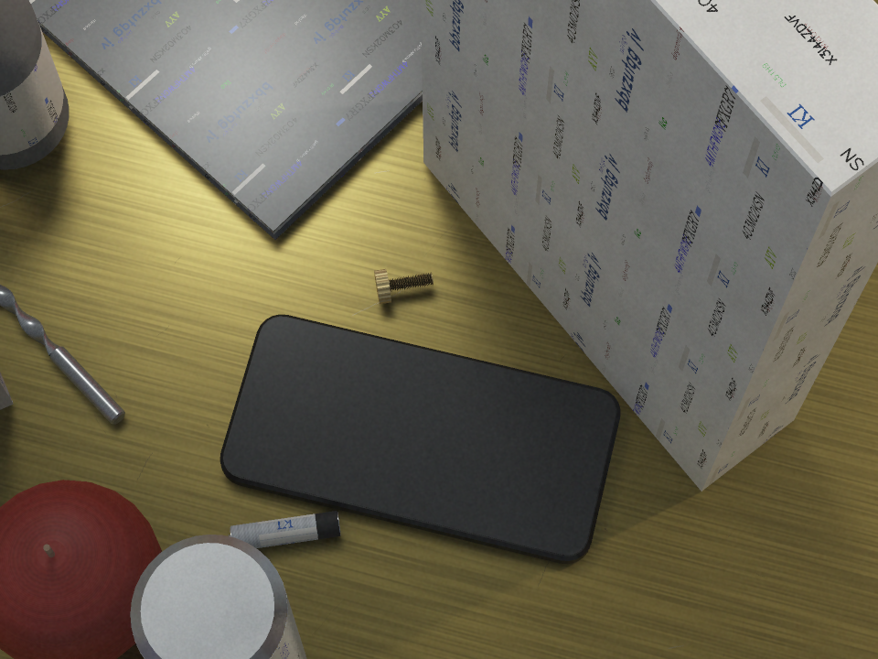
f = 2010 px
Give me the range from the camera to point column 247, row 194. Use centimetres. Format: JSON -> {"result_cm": 86.5}
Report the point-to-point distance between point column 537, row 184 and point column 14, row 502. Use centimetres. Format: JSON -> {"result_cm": 23.4}
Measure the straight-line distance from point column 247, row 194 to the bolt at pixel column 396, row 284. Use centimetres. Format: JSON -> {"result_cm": 7.6}
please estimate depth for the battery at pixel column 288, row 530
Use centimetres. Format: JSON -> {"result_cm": 81.3}
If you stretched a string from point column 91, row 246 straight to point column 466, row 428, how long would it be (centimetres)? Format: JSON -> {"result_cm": 18.3}
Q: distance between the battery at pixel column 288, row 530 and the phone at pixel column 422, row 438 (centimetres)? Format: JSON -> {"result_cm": 6.7}
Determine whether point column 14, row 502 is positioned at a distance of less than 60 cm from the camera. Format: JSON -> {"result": false}
